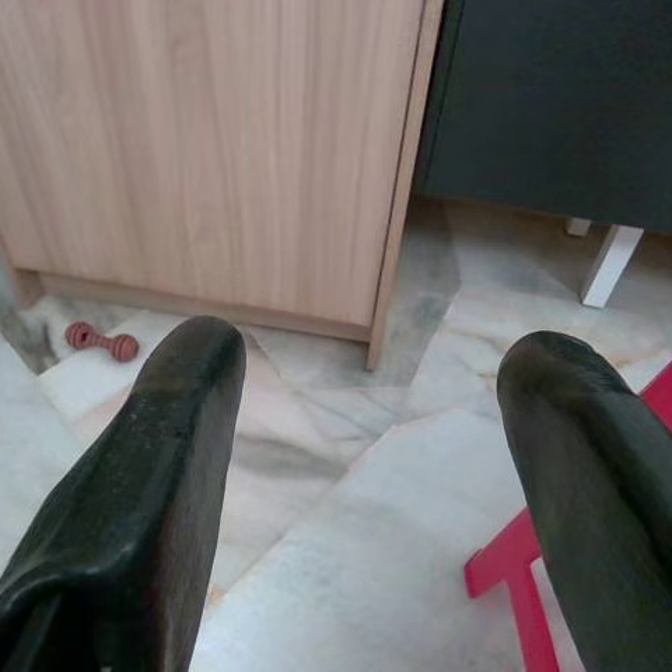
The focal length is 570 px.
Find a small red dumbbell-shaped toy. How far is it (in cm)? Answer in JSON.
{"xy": [81, 336], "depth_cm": 83.4}
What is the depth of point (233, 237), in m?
0.731
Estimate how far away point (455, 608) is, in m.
0.610
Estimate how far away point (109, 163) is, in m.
0.685
